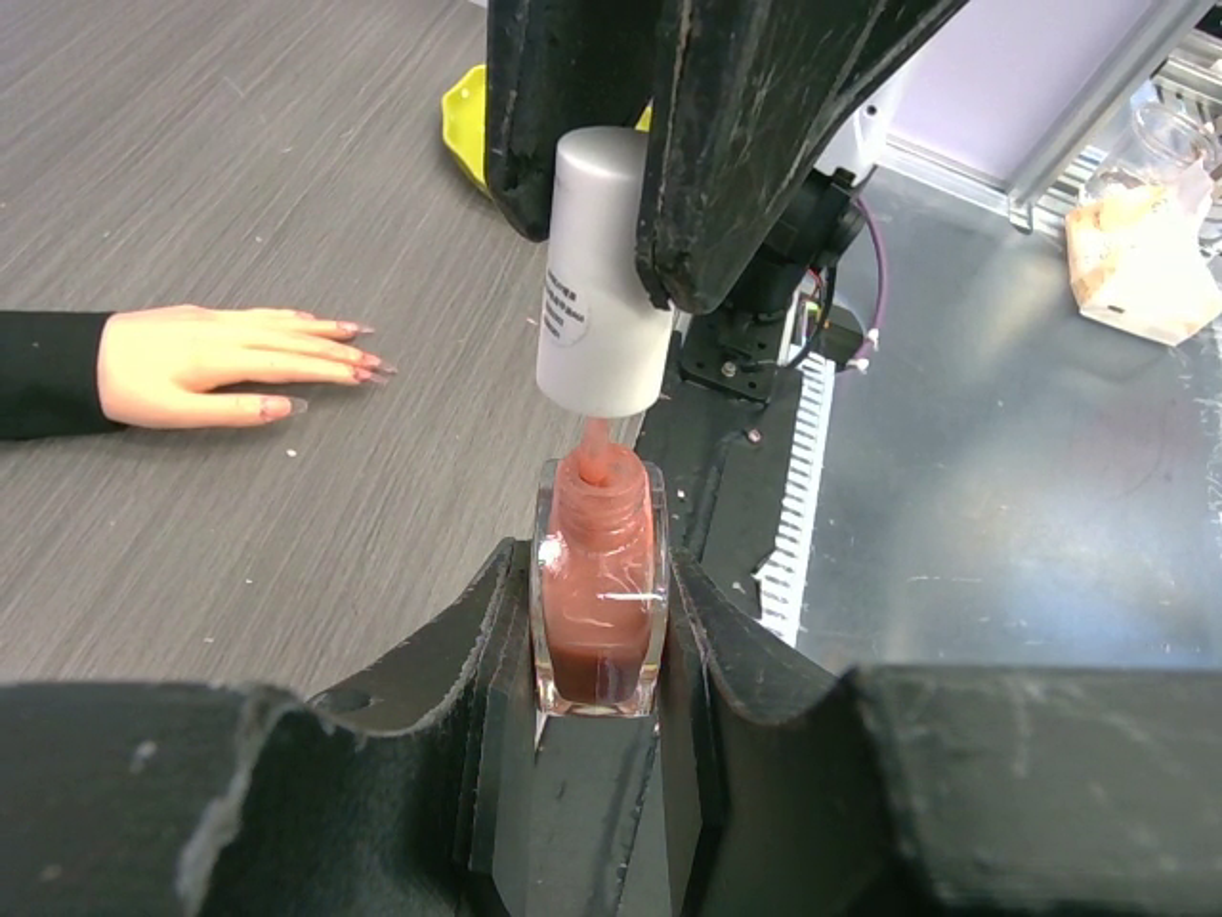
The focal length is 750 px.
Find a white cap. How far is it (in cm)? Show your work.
Position in the image: (602, 268)
Endpoints: (599, 416), (621, 128)
Apparent size = sqrt((621 - 599)**2 + (416 - 128)**2) = 289 px
Physical size ~ 3.2 cm
Distance from the camera = focal length * physical size / apparent size = 750 * 3.2 / 289 = 8.3 cm
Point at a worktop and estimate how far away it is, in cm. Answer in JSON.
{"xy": [285, 153], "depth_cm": 55.3}
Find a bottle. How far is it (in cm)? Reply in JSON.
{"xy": [600, 621], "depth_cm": 10.6}
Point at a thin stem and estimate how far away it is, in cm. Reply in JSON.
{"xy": [592, 455], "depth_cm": 10.7}
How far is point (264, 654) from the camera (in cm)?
37.5
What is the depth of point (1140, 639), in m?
0.516
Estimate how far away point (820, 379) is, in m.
0.566
